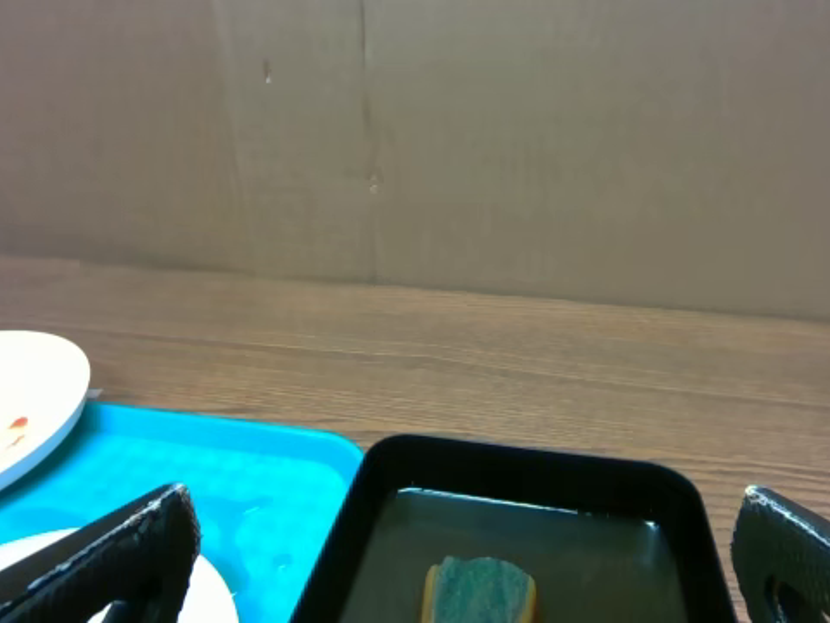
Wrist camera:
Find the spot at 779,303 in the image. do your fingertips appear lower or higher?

The fingertips are lower in the image.

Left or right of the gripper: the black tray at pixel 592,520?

Right, as far as I can tell.

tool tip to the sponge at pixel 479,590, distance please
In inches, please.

7.3 in away.

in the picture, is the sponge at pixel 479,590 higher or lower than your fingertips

In the picture, the sponge at pixel 479,590 appears lower than the fingertips.

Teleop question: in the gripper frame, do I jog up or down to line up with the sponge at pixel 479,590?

Move the gripper down.

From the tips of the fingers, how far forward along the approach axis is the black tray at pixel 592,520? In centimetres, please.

17.9 cm more.

